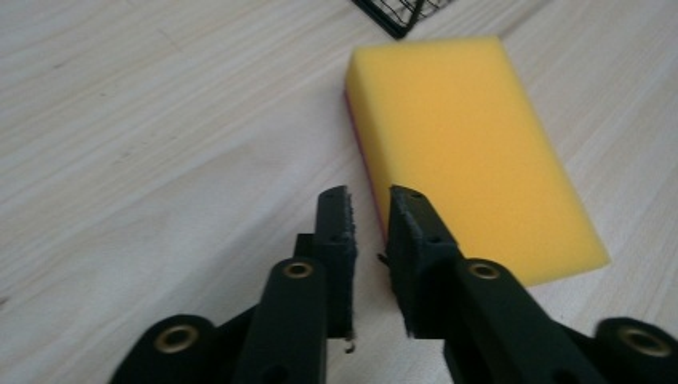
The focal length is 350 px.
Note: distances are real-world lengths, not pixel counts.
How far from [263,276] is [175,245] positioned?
0.037 metres

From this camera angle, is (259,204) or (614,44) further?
(614,44)

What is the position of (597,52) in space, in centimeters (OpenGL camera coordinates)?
(15.3, 8.3, -20.4)

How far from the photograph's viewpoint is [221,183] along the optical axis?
0.148 m

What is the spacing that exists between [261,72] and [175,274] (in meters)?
0.101

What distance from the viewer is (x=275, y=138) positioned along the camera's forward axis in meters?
0.159

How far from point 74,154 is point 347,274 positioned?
5.34 inches

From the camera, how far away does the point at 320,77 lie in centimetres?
17.4

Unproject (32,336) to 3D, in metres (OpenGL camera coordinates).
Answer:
(-0.107, -0.050, -0.120)

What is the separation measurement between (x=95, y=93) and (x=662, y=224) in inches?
10.77

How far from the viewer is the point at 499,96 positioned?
147 millimetres

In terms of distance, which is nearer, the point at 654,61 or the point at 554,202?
the point at 554,202

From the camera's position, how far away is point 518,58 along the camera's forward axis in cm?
19.5

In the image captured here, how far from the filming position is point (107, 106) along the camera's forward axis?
15.5 centimetres

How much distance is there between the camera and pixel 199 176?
0.485ft

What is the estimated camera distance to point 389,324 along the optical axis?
0.444 feet

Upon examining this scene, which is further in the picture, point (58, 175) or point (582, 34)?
point (582, 34)

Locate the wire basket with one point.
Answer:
(395,15)
